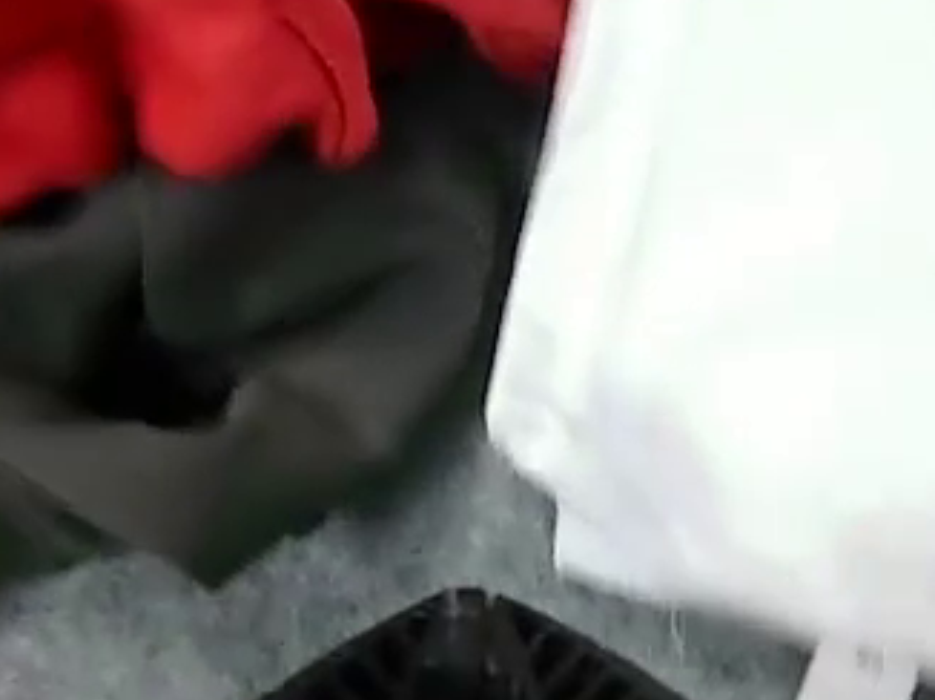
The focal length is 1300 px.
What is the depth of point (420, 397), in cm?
20.4
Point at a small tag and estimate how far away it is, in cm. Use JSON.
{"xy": [856, 695], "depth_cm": 19.6}
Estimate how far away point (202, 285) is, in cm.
20.0
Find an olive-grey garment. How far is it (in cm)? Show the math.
Position in the image: (167, 365)
Endpoints: (154, 169), (285, 531)
Span in the image = √((285 − 154)² + (531 − 169)²) = 385 px
True span ≈ 5.6 cm
Depth = focal length × true span / span in the image = 1300 × 5.6 / 385 = 18.9 cm
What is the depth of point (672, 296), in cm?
21.5
